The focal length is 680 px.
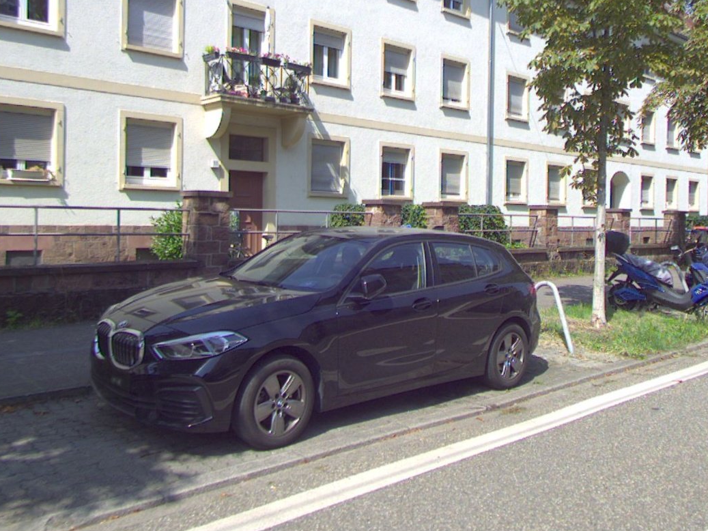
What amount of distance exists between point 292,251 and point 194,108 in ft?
36.7

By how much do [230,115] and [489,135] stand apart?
10480 millimetres

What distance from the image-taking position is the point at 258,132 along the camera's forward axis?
17.1 metres

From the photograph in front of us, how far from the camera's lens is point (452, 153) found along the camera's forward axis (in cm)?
2250

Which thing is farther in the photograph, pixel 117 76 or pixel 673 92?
pixel 673 92

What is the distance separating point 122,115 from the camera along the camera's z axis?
14752mm

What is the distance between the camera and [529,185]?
2536 centimetres

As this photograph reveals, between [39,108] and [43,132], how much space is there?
0.47 meters

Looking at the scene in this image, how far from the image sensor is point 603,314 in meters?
9.47

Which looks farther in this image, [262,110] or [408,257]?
[262,110]

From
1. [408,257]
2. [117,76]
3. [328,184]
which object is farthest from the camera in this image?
[328,184]

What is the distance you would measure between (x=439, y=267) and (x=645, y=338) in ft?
12.9

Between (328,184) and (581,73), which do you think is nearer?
(581,73)

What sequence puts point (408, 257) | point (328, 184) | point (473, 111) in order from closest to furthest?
1. point (408, 257)
2. point (328, 184)
3. point (473, 111)

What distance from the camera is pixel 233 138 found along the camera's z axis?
61.7 feet

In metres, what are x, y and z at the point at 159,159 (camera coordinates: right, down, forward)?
(-4.52, -2.38, 15.57)

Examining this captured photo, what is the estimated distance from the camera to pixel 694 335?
29.8 ft

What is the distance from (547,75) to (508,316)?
4389 mm

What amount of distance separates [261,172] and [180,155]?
2.44 metres

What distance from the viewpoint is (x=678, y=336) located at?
881 centimetres

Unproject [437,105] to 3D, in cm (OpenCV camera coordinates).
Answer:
(270, -499, 2170)

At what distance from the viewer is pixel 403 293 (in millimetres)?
5429

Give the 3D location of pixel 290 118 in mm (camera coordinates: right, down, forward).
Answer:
(-1657, -3690, 17387)
